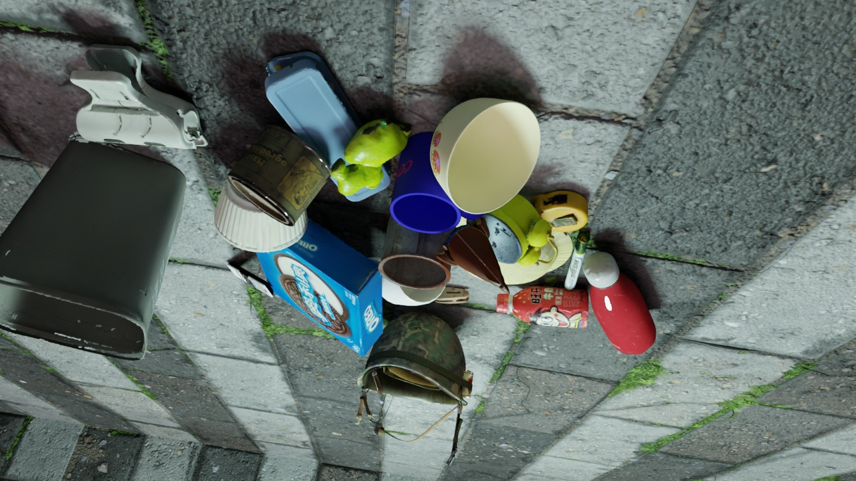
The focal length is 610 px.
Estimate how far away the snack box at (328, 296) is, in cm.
88.7
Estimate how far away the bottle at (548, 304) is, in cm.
94.6
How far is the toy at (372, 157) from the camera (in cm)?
67.2
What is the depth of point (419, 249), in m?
0.74
